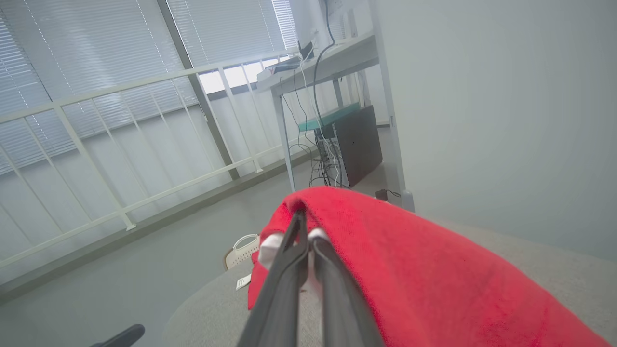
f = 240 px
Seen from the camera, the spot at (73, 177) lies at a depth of 157 centimeters.
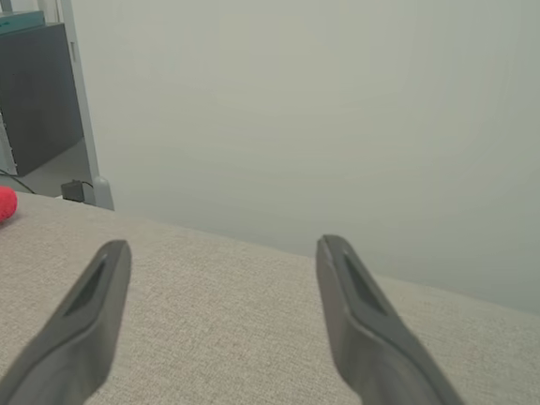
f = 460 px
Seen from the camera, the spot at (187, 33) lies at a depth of 67 centimeters.
